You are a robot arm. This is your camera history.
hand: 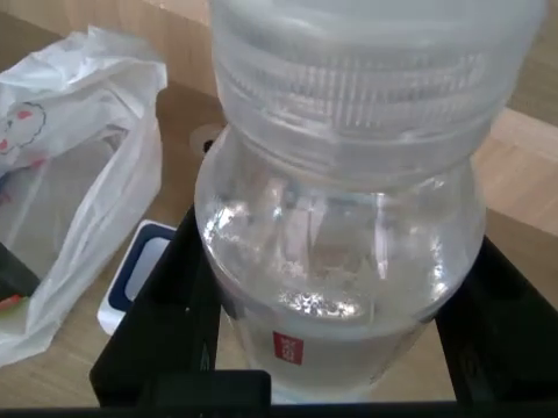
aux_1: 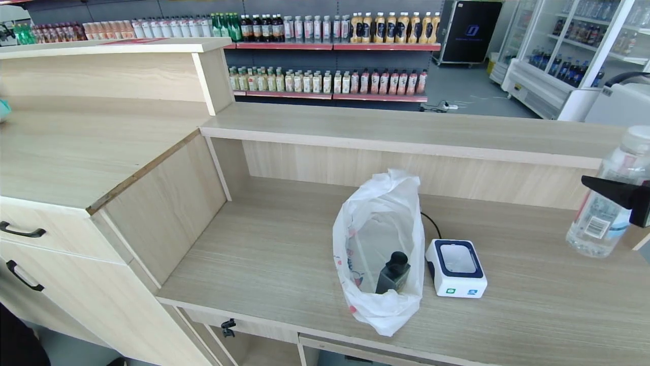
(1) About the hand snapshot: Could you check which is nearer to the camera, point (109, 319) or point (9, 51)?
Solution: Point (109, 319)
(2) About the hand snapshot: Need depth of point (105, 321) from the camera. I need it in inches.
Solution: 13.8 inches
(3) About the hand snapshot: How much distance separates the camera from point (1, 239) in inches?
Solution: 16.7 inches
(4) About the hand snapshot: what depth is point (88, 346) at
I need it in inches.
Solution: 14.6 inches
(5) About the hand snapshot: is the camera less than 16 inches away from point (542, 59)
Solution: Yes
